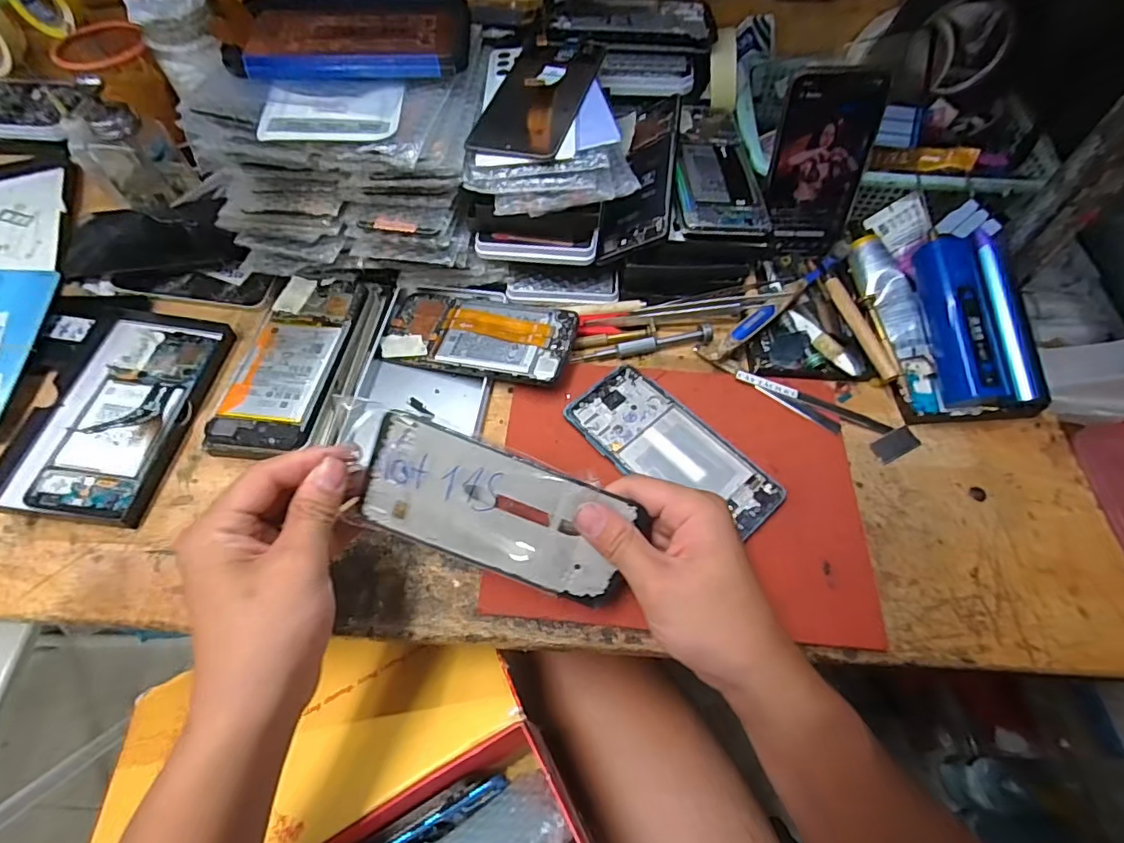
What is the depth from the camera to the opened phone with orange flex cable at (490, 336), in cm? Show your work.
Edges: (387, 320), (571, 350)
Physical size parallel to the image plane: about 15.6 cm
Apparent size = sqrt((571 - 387)^2 + (350 - 320)^2) = 186 px
Focal length: about 540 px
Distance = focal length * physical size / apparent size = 540 * 15.6 / 186 = 45.3 cm
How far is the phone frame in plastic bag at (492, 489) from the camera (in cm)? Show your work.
Edges: (339, 407), (649, 531)
Physical size parallel to the image plane: about 19.3 cm
Apparent size = sqrt((649 - 339)^2 + (531 - 407)^2) = 334 px
Distance = focal length * physical size / apparent size = 540 * 19.3 / 334 = 31.2 cm
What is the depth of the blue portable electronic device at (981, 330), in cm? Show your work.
Edges: (955, 235), (995, 405)
Physical size parallel to the image plane: about 13.9 cm
Apparent size = sqrt((995 - 955)^2 + (405 - 235)^2) = 175 px
Distance = focal length * physical size / apparent size = 540 * 13.9 / 175 = 42.9 cm
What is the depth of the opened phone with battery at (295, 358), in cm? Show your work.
Edges: (339, 280), (243, 457)
Physical size parallel to the image plane: about 16.0 cm
Apparent size = sqrt((339 - 243)^2 + (457 - 280)^2) = 201 px
Distance = focal length * physical size / apparent size = 540 * 16.0 / 201 = 43.0 cm
